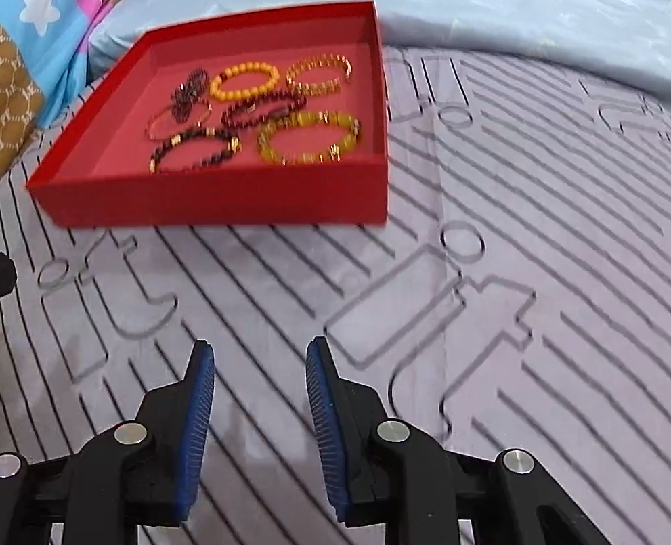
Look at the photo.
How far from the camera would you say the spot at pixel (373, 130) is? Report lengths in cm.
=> 29
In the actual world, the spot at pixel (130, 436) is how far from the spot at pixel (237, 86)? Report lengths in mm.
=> 342
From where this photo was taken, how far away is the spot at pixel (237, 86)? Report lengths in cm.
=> 34
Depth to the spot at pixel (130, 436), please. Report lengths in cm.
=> 7
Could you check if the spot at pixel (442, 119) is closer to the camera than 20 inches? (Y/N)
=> Y.
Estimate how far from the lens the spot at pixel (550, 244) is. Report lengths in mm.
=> 222
